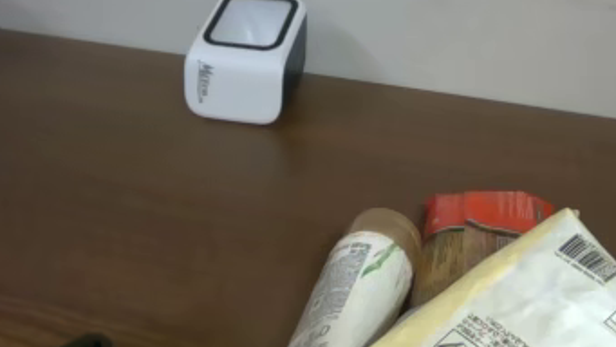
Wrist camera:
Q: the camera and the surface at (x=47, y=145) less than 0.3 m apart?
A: No.
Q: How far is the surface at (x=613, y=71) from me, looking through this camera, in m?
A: 0.553 m.
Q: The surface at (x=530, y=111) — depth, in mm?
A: 589 mm.
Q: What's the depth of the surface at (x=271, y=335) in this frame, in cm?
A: 33.5 cm.
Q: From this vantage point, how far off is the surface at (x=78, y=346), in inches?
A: 3.7 in.
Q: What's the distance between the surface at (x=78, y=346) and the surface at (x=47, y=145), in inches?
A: 18.2 in.
